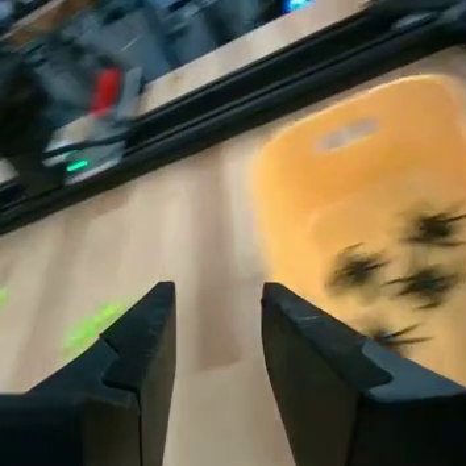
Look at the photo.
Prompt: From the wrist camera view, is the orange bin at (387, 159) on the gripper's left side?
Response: no

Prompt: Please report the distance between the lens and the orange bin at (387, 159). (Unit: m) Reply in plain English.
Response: Looking through the camera, the orange bin at (387, 159) is about 0.236 meters away.

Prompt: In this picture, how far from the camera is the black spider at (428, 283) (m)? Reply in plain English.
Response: The camera is separated from the black spider at (428, 283) by 0.198 meters.

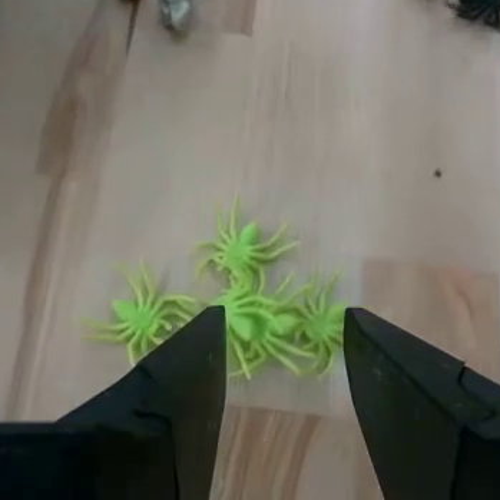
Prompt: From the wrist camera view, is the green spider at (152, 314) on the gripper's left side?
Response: yes

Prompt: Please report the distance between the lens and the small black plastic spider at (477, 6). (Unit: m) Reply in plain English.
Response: Looking through the camera, the small black plastic spider at (477, 6) is about 0.170 meters away.

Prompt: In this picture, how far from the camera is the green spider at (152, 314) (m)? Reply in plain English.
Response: The camera is separated from the green spider at (152, 314) by 0.140 meters.

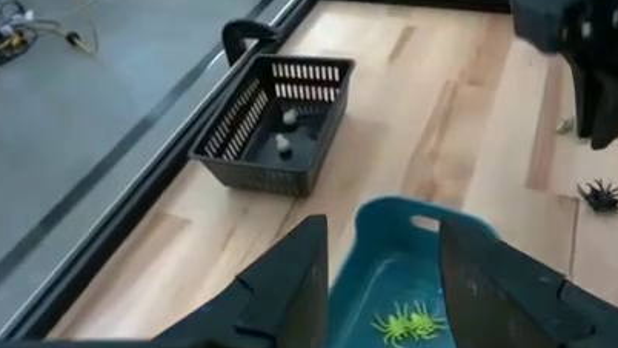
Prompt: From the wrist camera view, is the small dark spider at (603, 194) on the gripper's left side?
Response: no

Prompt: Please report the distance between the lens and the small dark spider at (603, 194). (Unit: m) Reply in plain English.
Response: Looking through the camera, the small dark spider at (603, 194) is about 0.401 meters away.

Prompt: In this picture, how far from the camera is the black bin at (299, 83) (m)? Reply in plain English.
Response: The camera is separated from the black bin at (299, 83) by 0.526 meters.

